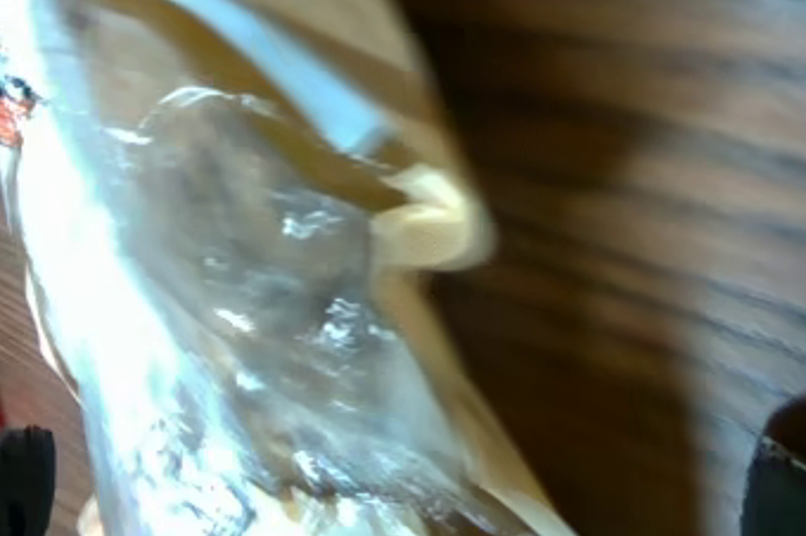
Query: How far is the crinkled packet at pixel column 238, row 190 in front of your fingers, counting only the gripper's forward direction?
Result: 2.1 centimetres
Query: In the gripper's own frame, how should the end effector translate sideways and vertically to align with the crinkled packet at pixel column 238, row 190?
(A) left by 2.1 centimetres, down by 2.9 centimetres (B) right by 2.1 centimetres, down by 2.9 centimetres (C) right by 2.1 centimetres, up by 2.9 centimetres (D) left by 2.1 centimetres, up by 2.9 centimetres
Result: D
